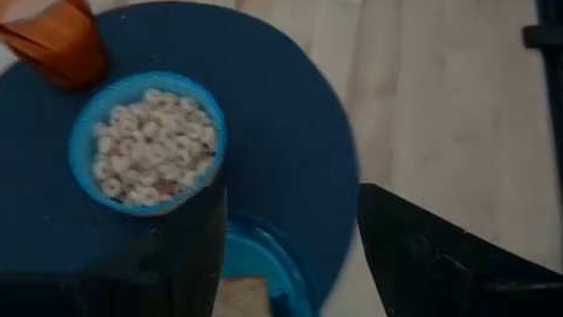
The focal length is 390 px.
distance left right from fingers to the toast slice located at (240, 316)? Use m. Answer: left 0.029 meters
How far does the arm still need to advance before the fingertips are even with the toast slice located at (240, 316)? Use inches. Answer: approximately 5.1 inches
